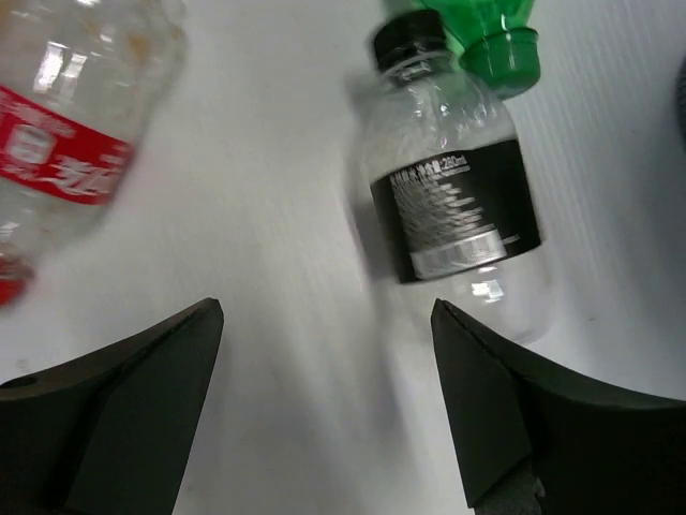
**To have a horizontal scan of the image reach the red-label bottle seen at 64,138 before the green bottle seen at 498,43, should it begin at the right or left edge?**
left

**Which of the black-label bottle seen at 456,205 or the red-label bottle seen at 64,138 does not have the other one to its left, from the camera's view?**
the red-label bottle

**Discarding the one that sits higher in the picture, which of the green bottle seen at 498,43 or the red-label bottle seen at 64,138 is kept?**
the red-label bottle

